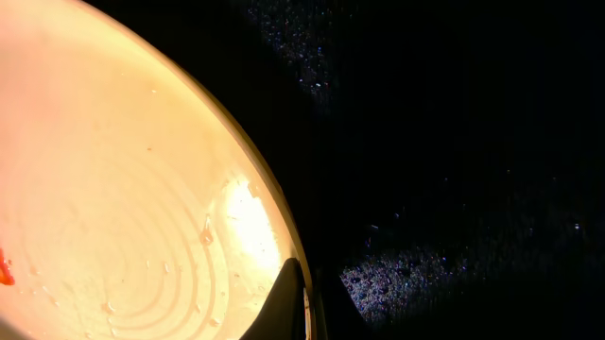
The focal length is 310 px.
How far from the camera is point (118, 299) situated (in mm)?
118

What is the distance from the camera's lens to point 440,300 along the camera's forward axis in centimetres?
9.1

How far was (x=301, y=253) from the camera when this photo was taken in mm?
87

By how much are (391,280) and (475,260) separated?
0.024 meters

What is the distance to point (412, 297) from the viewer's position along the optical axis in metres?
0.093

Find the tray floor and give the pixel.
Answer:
(454, 142)

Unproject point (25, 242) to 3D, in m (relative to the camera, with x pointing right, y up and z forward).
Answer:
(-0.107, -0.029, 0.119)

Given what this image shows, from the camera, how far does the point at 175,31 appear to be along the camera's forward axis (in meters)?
0.084

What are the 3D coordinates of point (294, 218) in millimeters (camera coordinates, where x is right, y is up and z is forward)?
(-2, -14, 89)

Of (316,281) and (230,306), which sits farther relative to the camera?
(230,306)

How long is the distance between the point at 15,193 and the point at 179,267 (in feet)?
0.222

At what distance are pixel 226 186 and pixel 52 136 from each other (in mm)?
63

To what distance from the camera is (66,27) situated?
0.291 ft

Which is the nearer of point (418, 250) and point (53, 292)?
point (418, 250)

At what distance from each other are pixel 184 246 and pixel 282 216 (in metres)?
0.038

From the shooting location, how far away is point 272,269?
0.314 ft

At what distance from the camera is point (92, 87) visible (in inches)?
3.64

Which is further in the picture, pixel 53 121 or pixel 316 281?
pixel 53 121
